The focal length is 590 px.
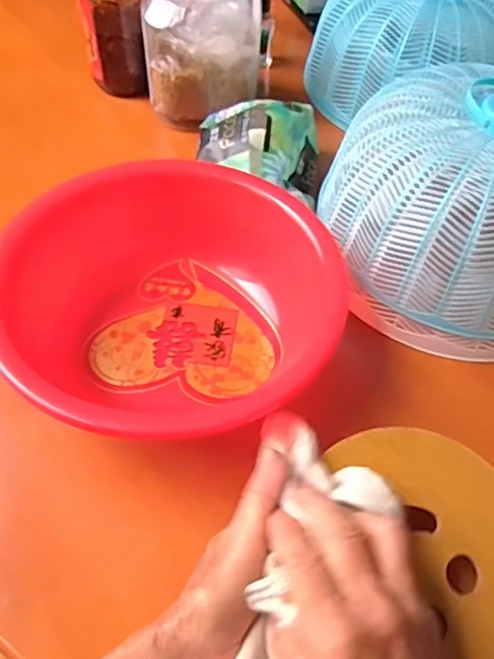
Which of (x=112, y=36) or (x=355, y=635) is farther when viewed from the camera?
(x=112, y=36)

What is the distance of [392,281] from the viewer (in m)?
0.436

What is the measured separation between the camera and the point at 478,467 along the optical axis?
343 mm

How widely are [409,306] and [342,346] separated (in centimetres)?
5.8

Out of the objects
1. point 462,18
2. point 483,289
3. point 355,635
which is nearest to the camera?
point 355,635

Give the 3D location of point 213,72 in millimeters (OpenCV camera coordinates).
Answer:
(-30, -237, 573)

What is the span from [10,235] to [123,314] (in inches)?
3.79

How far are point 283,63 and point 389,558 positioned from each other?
0.673m

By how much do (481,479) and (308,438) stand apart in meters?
0.110

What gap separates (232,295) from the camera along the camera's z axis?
0.478 m

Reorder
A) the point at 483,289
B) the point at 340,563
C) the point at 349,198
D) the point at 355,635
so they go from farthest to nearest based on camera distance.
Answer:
the point at 349,198, the point at 483,289, the point at 340,563, the point at 355,635

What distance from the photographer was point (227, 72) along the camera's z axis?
0.574 metres

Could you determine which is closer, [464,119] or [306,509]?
[306,509]

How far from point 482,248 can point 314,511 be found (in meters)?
0.219

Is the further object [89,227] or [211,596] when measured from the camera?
[89,227]

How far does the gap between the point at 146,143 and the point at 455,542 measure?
566mm

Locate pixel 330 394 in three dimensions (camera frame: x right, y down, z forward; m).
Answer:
(0.061, 0.048, 0.426)

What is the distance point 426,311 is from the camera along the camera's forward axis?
42.9 cm

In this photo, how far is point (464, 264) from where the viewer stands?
0.401 meters

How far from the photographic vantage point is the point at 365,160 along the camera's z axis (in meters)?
0.443

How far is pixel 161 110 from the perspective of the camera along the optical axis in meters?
0.612

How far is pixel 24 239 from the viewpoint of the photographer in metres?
0.407

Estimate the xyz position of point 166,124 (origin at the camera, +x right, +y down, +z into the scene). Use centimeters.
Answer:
(-8.0, -20.6, 62.3)
